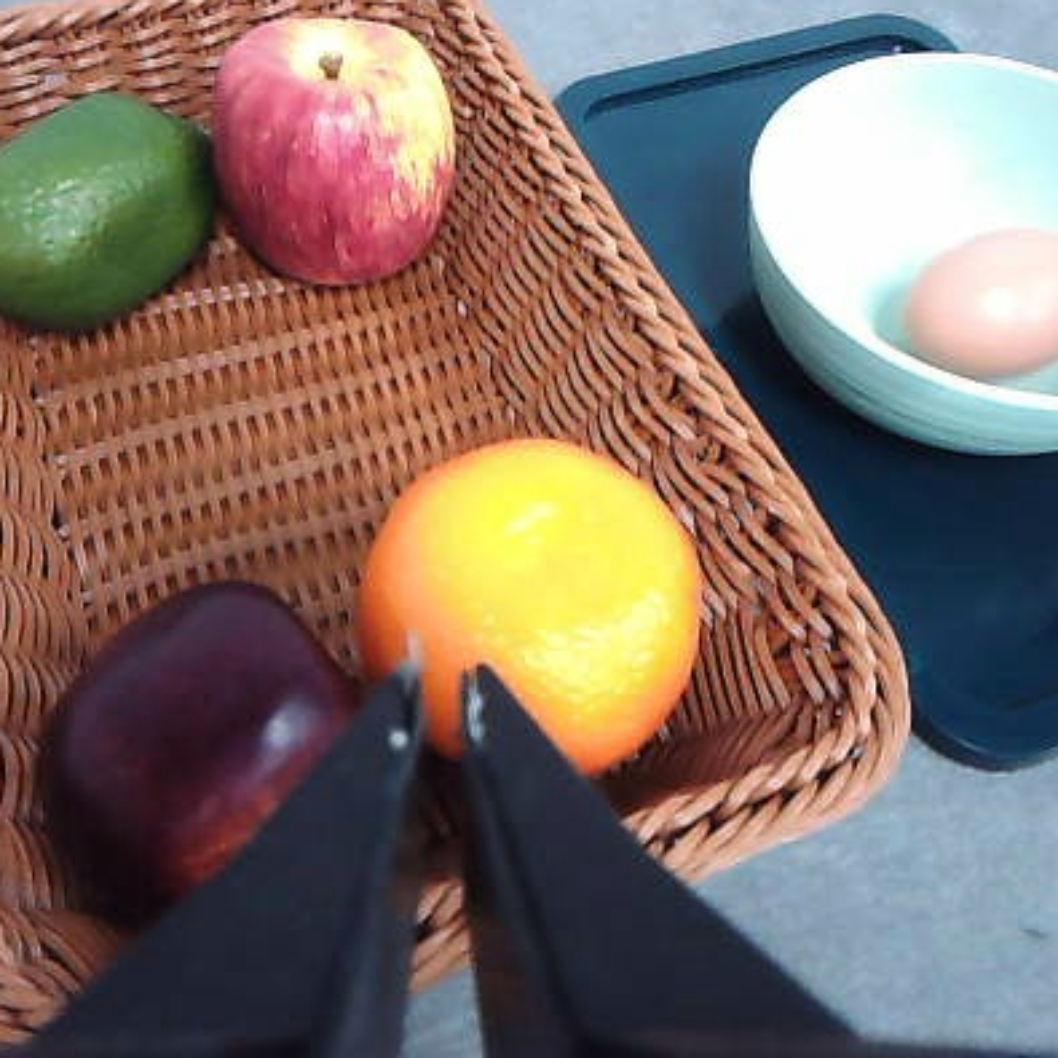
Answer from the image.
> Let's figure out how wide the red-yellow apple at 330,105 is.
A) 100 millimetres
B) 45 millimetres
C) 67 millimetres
C
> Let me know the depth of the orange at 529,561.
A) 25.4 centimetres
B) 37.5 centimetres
A
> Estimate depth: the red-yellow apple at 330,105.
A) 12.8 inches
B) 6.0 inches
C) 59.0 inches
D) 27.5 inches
A
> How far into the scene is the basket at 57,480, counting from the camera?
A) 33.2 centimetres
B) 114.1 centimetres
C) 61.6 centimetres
A
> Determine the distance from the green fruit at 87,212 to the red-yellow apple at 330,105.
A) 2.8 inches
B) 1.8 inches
A
